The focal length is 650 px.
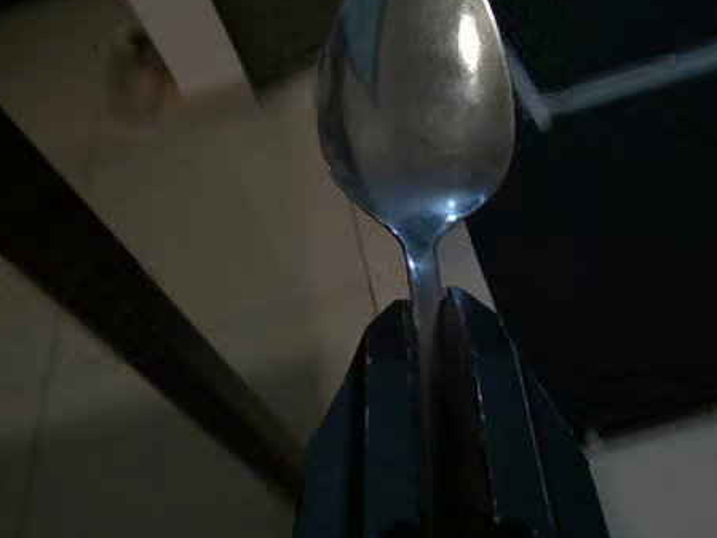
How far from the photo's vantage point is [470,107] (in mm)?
119

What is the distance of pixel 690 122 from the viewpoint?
96.2 cm

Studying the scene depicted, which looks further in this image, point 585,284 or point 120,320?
point 585,284

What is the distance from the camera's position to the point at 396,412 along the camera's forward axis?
0.259 feet

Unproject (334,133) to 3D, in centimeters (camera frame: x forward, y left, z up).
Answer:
(12.9, 0.5, 2.7)

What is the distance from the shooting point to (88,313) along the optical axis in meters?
0.467

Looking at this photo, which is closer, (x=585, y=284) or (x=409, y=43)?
(x=409, y=43)

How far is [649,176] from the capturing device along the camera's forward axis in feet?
3.052

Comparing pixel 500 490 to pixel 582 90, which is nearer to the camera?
pixel 500 490

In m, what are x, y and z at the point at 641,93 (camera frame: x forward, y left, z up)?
(1.026, -0.453, 0.281)

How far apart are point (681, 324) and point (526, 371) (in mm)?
835

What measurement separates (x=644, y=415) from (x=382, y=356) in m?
0.793

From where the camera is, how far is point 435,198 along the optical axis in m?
0.124

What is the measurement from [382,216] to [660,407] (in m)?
0.768

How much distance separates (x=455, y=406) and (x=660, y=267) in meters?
0.863

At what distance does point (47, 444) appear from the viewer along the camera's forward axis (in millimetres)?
969

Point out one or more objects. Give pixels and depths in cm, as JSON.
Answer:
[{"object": "shiny metal spoon", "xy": [415, 91], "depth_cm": 12.0}]

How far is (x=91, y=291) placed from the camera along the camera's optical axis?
1.507 ft
